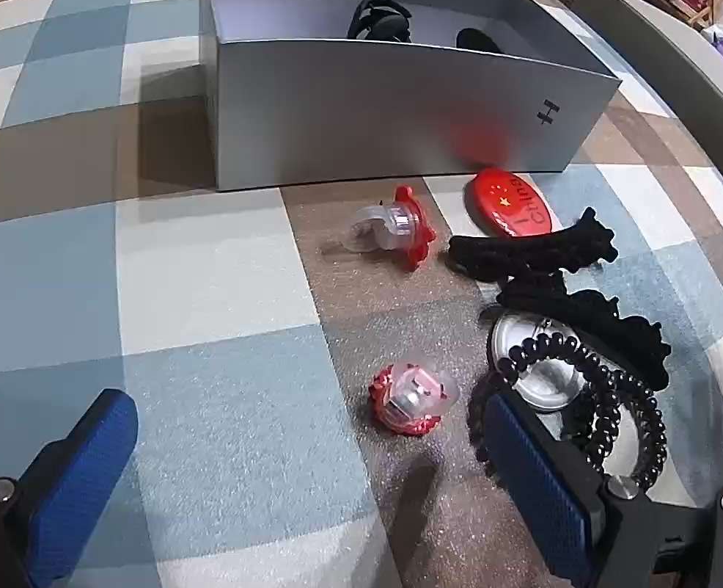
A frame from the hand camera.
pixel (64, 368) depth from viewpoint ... 114 mm.
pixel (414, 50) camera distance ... 131 mm.
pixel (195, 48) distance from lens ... 208 mm.
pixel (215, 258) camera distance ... 147 mm.
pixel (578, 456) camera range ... 84 mm.
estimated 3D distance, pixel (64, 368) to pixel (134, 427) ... 34 mm.
